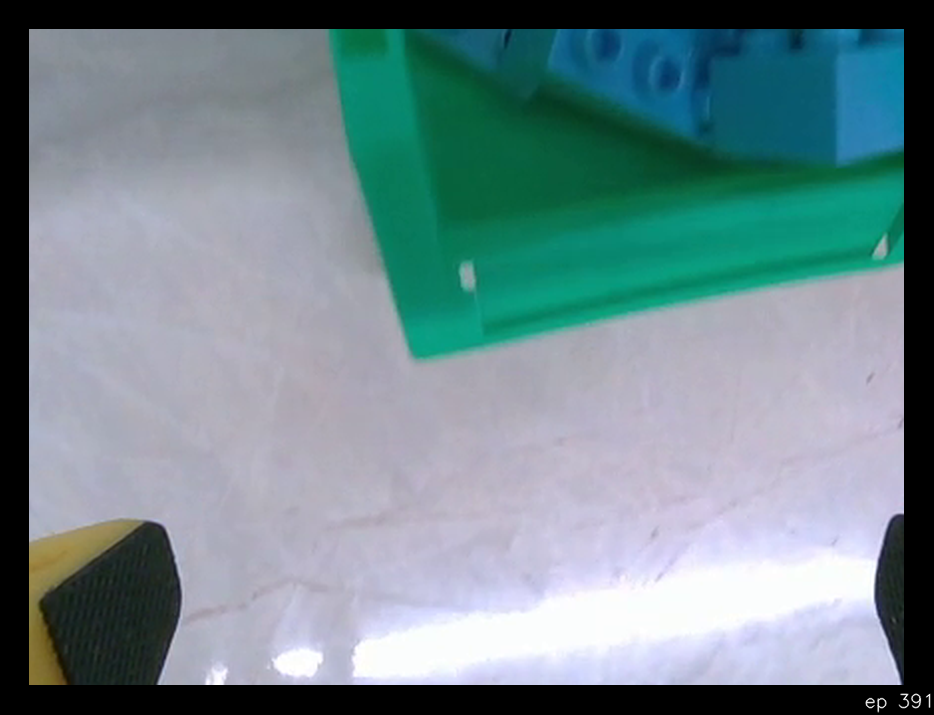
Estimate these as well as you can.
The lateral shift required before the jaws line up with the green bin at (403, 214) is 1.9 centimetres left.
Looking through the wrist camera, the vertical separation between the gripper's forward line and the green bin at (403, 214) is 2.5 centimetres up.
